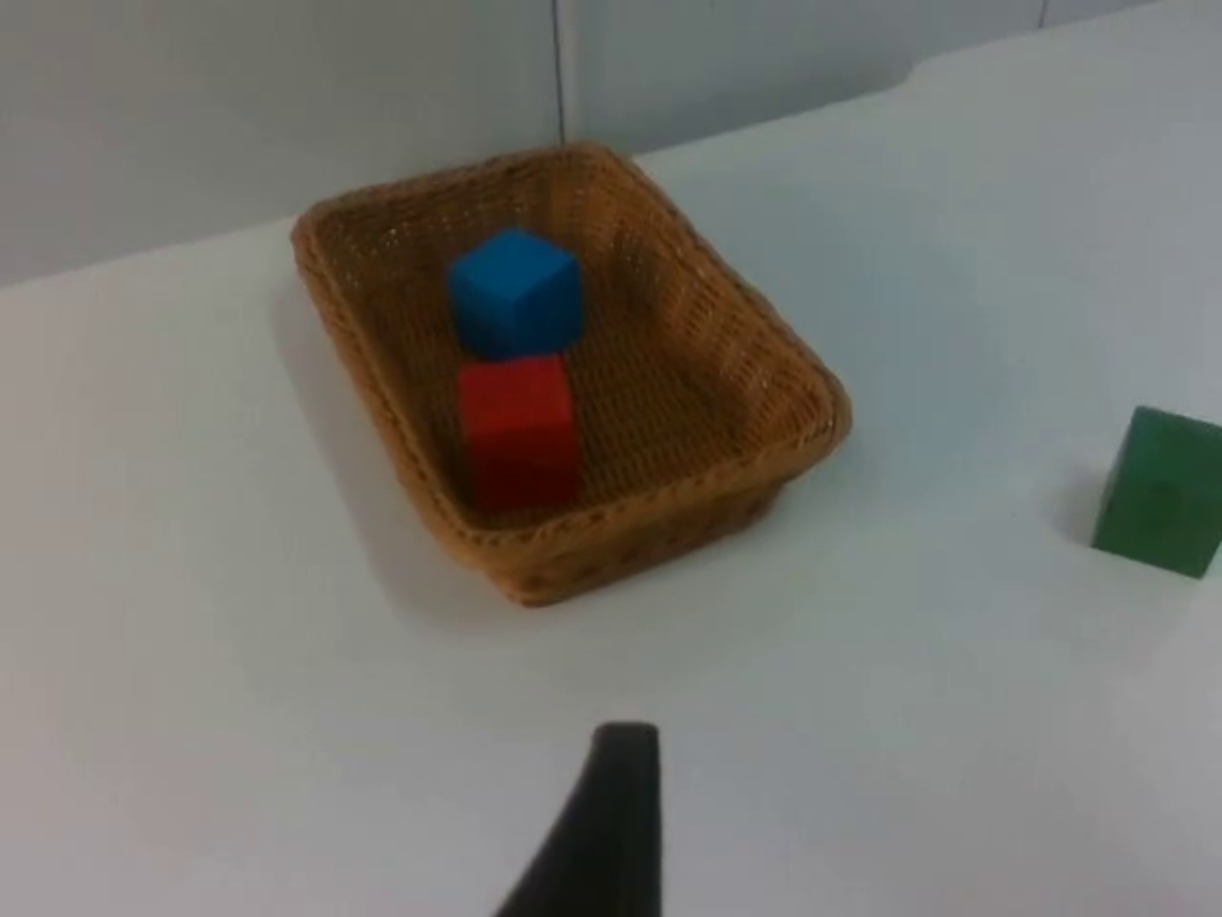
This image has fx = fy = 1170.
On a mirror-reversed display of this view, which side of the red cube near column 516, row 405 would the green cube near column 1159, row 516 show up on, left or right?
left

If a caption for this image read 'the blue cube near column 516, row 287 is on the right, the green cube near column 1159, row 516 is on the left', would the caption contain an error?
yes

Moving your eyes downward from the top of the picture, which do you hit first: the blue cube near column 516, row 287 or the green cube near column 1159, row 516?
the blue cube

